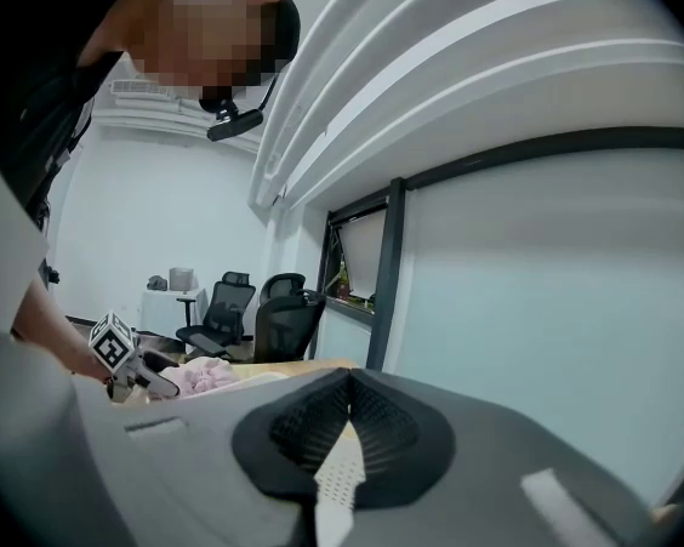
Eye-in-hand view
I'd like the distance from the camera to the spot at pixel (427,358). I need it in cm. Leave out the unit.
86.5
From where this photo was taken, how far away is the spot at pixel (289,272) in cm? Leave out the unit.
194.1
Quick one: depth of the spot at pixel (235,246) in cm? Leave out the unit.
247.5
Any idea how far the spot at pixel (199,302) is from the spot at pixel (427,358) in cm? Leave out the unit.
239.3
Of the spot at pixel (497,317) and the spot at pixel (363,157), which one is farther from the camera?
spot at pixel (363,157)
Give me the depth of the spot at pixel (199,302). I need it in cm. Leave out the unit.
186.9
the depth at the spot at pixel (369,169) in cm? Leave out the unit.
103.6
